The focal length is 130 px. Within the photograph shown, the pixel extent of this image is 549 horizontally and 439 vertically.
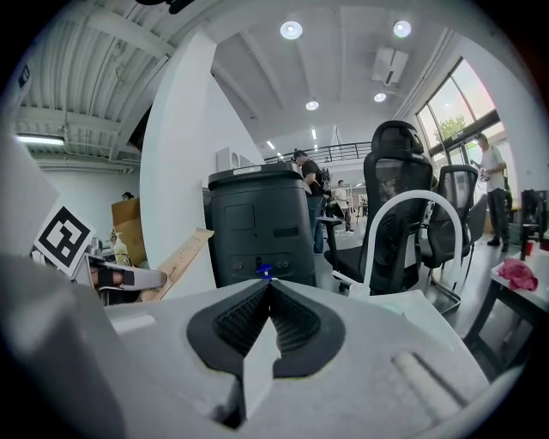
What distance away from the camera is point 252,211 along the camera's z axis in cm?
61.0

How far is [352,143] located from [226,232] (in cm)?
644.5

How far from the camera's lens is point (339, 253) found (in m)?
0.819

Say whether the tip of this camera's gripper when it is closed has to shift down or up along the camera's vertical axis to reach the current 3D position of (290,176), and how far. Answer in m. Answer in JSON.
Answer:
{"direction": "up", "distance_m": 0.248}

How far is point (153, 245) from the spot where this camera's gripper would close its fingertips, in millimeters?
500

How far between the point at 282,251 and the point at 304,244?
4.37 inches

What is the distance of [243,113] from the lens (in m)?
4.496

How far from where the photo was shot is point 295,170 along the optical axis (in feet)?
1.877

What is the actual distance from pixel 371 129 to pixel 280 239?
6.734 metres

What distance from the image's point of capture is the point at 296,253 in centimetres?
60.5

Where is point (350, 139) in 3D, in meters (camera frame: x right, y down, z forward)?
(3.528, -3.455, 4.752)

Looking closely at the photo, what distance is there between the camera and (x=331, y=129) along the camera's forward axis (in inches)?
186.15

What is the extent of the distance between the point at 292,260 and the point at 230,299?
571 millimetres

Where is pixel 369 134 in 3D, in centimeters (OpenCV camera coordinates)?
(426.5, -359.7, 427.7)

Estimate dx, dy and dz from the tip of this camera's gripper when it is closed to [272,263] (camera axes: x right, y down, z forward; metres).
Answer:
(0.012, 0.176, 0.502)

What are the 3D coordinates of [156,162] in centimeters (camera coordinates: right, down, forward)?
(-43.2, -20.4, 37.2)

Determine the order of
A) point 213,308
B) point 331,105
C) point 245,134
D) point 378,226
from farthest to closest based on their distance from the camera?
point 331,105 → point 245,134 → point 378,226 → point 213,308

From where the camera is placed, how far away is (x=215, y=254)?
0.663m

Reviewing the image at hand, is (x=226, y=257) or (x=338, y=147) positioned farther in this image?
(x=338, y=147)

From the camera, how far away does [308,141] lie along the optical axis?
546.1cm

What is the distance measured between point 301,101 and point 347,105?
75.10 inches

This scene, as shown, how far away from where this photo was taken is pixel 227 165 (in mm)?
1879

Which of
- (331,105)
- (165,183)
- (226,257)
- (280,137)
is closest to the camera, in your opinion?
(165,183)

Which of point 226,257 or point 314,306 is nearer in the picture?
point 314,306

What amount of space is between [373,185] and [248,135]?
3379 mm

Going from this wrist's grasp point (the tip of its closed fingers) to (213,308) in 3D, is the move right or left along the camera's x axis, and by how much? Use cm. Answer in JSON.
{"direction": "left", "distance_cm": 2.6}

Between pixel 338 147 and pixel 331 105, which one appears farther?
pixel 338 147
